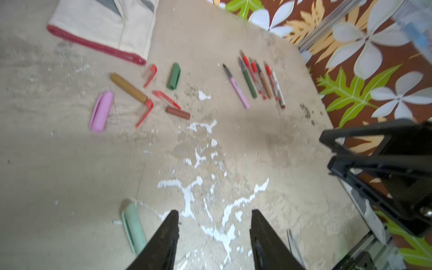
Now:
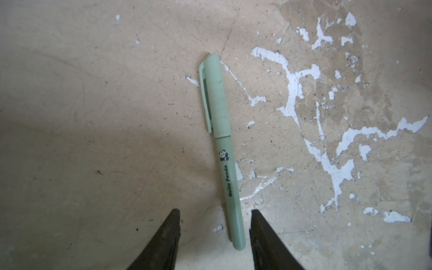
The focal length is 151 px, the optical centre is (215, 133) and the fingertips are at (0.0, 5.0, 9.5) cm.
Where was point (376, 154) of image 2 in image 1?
[246, 213]
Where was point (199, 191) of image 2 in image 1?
out of view
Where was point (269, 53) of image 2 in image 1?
[168, 182]
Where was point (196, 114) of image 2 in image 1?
[123, 244]
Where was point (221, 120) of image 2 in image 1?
[140, 245]
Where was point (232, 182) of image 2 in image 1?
out of view
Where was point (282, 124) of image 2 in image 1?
[184, 223]
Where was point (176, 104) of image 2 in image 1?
[107, 244]
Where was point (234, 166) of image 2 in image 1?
out of view
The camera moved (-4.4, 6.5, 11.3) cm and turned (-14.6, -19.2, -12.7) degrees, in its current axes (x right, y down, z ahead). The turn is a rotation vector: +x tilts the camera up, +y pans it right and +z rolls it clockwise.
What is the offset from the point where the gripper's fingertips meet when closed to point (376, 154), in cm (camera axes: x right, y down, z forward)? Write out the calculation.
In image 1: (246, 213)
Lens distortion: small
Corrected for the turn = (246, 213) rotated by (14.6, 19.2, 12.7) degrees = (283, 185)
Disparity in x = 283 − 376 = -93 px
Pixels from centre = 283 − 215 = 68 px
Depth = (focal length × move right − pixels from centre × move ahead) ÷ disparity = (151 × (-4.4) − 68 × 11.3) ÷ (-93) = (-664.4 − 768.4) ÷ (-93) = -1432.8 ÷ (-93) = 15.4 cm
Right of the camera ≈ 16.5 cm
Down from the camera ≈ 2.0 cm
From the fingertips = (right, down, depth) − fingertips = (16.5, 2.0, 15.4) − (0.0, 5.0, 9.5) = (16.5, -3.0, 5.9) cm
Between the fingers? no
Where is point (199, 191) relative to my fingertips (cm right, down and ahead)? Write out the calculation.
In image 1: out of view, so can't triangulate
Estimated depth ≈ 11.5 cm
Right of the camera ≈ -1.2 cm
Down from the camera ≈ 4.1 cm
From the fingertips = (right, down, depth) − fingertips = (-1.2, 4.1, 11.5) − (0.0, 5.0, 9.5) = (-1.2, -0.9, 2.0) cm
Between the fingers? no
